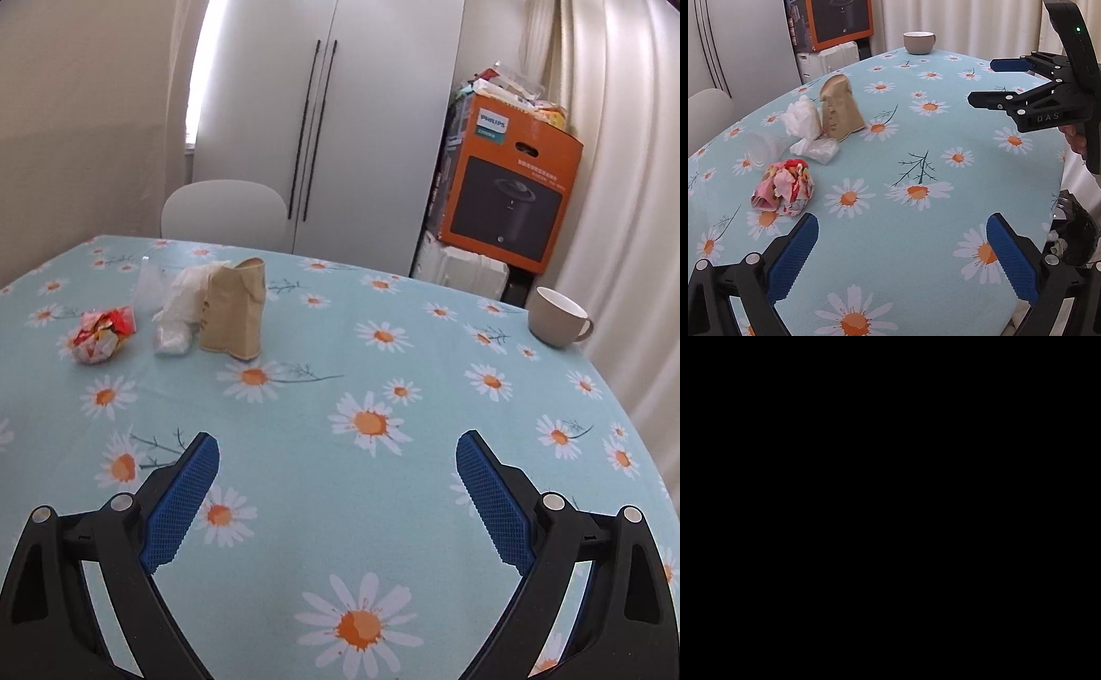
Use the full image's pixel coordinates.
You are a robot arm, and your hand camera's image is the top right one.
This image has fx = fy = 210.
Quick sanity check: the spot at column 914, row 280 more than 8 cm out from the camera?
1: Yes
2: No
1: Yes
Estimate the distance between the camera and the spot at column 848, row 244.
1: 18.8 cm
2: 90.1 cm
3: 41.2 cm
1: 18.8 cm
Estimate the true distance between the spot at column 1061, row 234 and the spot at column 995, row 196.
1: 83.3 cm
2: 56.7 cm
2: 56.7 cm
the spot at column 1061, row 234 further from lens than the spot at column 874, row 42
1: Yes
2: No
2: No
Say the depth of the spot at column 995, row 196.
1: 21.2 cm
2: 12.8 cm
1: 21.2 cm
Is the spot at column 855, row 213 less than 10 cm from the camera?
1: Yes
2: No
2: No
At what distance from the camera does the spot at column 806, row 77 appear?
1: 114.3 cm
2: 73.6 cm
1: 114.3 cm
